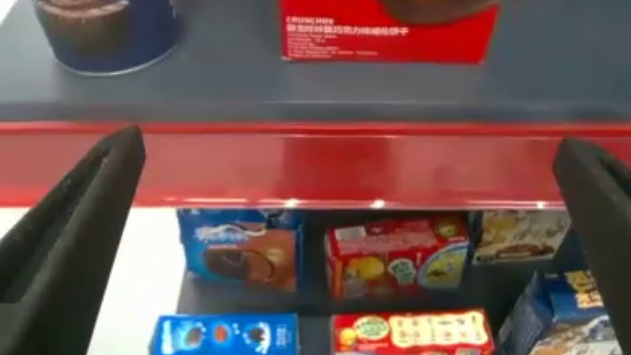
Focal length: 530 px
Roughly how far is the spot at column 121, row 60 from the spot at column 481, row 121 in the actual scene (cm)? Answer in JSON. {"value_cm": 17.2}
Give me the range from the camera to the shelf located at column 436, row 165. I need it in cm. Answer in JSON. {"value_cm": 24.2}
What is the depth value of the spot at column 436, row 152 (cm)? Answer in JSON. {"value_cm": 23.9}
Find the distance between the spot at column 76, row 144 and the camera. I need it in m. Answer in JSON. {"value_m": 0.243}
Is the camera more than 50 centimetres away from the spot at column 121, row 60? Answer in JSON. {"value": false}
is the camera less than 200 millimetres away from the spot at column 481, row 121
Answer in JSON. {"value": false}
